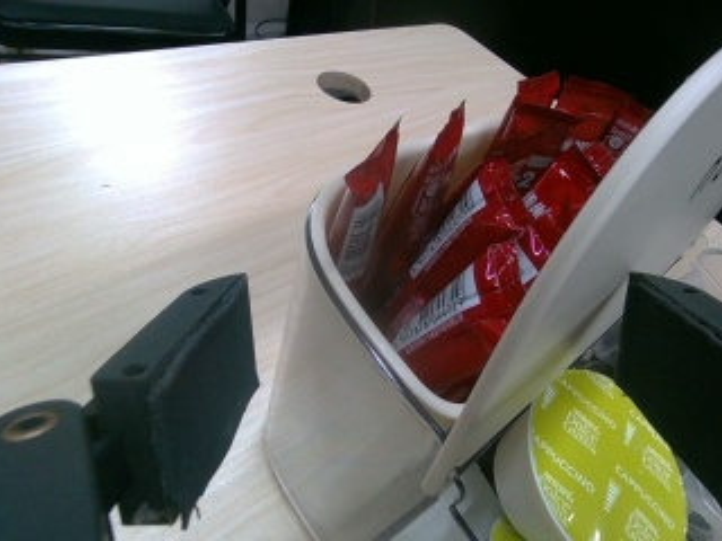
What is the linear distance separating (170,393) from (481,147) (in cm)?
14.6

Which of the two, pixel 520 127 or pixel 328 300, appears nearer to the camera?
pixel 328 300

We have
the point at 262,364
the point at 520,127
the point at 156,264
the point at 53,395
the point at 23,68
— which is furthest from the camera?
the point at 23,68

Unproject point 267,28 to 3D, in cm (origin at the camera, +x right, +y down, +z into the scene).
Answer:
(-31.2, -81.4, 165.7)

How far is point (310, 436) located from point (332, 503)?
0.03m

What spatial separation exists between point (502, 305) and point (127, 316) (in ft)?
0.66

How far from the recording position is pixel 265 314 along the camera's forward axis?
26.6 centimetres

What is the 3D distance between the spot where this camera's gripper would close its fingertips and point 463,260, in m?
0.03

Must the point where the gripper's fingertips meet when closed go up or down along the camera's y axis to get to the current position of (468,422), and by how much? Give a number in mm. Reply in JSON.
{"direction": "down", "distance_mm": 20}

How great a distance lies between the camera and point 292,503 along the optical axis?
0.680 feet

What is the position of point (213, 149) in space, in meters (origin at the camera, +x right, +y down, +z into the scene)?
(-0.100, -0.082, 0.337)

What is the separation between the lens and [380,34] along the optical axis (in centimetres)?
52.8

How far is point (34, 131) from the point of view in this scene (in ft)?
1.00

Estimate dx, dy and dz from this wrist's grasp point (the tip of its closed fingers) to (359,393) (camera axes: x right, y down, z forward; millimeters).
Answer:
(-16, 23, 8)

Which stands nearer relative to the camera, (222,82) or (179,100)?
(179,100)

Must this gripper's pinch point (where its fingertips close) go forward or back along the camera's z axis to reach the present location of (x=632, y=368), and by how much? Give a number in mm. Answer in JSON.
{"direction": "back", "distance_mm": 29}

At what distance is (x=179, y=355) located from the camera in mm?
71

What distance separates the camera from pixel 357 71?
46.2cm

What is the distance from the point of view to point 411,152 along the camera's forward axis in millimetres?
151

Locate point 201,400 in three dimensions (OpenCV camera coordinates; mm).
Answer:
(-25, 20, 77)

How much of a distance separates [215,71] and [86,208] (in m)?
0.18

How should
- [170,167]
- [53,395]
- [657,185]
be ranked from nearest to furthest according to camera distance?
[657,185] → [53,395] → [170,167]

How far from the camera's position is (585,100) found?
0.585ft

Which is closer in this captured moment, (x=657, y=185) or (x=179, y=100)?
(x=657, y=185)

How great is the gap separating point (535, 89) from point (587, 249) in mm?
124

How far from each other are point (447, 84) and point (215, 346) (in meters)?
0.47

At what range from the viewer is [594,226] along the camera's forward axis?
62 millimetres
